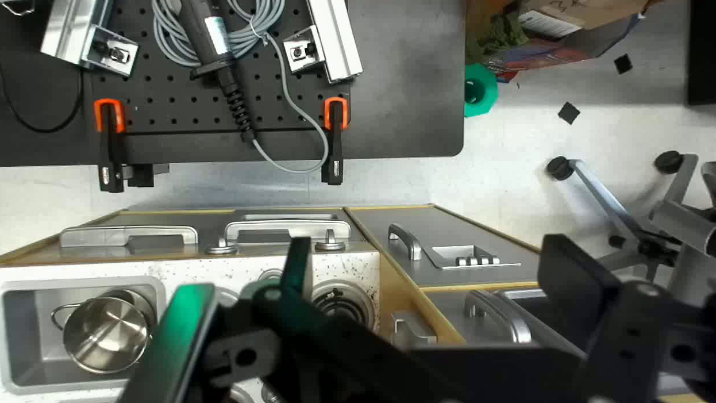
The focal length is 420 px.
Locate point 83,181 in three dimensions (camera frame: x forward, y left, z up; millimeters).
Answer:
(1157, 753, 55)

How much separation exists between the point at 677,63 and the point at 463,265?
4.090 ft

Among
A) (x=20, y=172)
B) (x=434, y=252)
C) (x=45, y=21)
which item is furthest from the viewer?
(x=20, y=172)

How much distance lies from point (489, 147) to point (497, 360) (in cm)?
130.3

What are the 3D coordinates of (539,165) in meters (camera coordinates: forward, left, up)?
(1.353, -0.580, 0.114)

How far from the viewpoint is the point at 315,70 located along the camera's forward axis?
56.2 centimetres

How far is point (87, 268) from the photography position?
26.00 inches

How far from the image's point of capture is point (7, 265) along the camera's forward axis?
651 mm

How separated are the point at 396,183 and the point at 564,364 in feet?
3.93

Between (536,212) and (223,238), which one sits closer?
(223,238)

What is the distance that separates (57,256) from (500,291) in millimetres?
707

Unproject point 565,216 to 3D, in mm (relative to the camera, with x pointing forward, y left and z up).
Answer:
(1389, -683, -49)

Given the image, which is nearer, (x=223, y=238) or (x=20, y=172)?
(x=223, y=238)

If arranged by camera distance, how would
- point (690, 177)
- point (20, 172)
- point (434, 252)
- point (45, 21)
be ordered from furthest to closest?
point (690, 177), point (20, 172), point (434, 252), point (45, 21)

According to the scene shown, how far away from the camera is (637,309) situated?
0.330ft

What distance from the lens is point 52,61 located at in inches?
20.51

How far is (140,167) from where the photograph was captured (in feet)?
1.96

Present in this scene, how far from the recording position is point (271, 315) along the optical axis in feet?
0.35

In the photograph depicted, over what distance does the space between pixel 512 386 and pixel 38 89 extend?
637 mm

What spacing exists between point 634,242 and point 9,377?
155.7 cm

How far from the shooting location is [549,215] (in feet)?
4.53

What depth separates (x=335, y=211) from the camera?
1155 millimetres

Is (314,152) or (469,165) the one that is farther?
(469,165)
